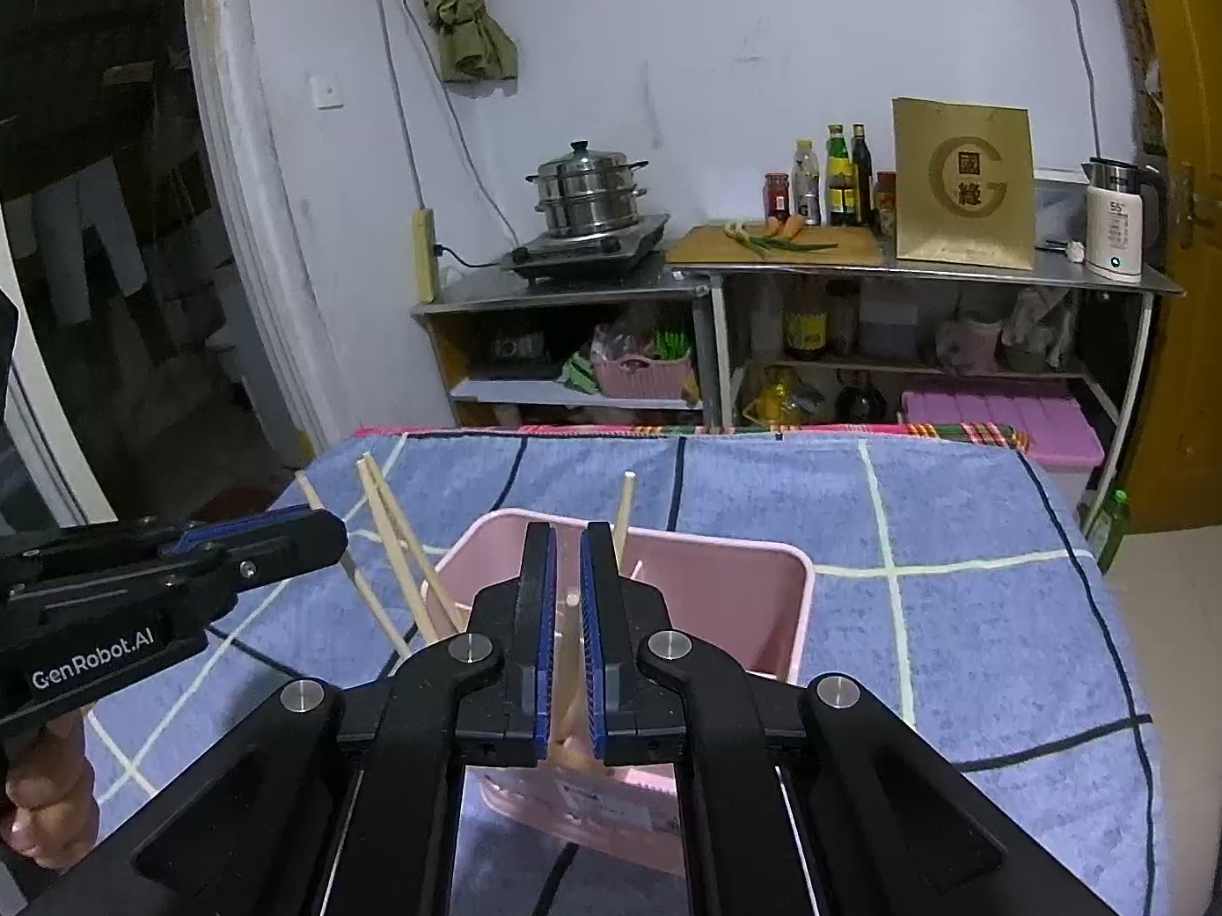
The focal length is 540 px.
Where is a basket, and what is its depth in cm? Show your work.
Location: (632, 375)
Edges: (597, 377), (691, 376)
Apparent span = sqrt((691 - 597)**2 + (377 - 376)**2) = 94 px
Actual span ~ 21.8 cm
Depth = focal length * actual span / apparent span = 540 * 21.8 / 94 = 125.2 cm
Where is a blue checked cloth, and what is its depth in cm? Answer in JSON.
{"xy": [954, 602], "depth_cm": 26.9}
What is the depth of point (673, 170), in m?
1.373
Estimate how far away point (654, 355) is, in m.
1.177
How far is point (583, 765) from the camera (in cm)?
15.3
